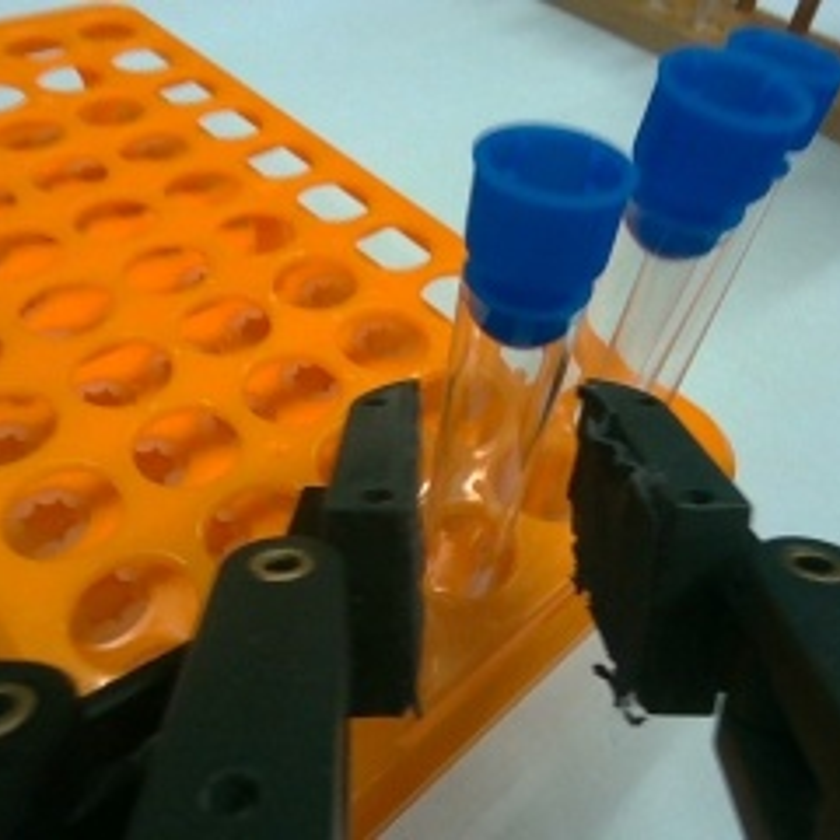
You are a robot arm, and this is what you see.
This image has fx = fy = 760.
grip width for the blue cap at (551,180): 1.3 cm
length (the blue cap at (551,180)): 1.9 cm
